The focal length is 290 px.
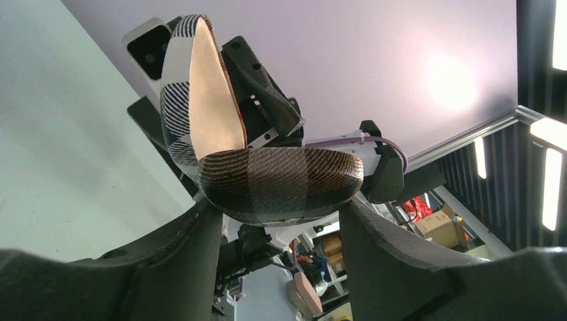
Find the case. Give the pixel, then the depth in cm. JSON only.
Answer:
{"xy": [281, 184], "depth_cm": 8.4}

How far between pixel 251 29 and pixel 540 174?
3243 millimetres

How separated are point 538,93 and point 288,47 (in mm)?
2467

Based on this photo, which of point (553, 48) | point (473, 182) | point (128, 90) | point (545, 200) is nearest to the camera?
point (128, 90)

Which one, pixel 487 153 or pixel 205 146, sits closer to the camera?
pixel 205 146

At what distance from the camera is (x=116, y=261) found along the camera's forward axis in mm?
60

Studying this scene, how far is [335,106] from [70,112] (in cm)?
60.6

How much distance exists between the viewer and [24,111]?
0.356 metres

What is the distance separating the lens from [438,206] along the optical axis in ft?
13.381

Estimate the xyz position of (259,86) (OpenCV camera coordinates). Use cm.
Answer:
(-2.1, -6.0, 22.8)

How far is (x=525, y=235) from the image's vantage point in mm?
3220

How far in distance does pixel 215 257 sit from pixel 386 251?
0.072m

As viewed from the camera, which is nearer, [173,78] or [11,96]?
[173,78]

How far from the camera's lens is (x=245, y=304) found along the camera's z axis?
654 millimetres

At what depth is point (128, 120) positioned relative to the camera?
0.562 m

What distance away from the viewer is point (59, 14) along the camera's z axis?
1.688 ft

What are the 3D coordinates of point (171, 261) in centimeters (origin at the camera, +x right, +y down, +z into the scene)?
(-2.9, 2.5, 7.2)

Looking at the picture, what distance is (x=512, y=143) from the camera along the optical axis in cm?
277.6
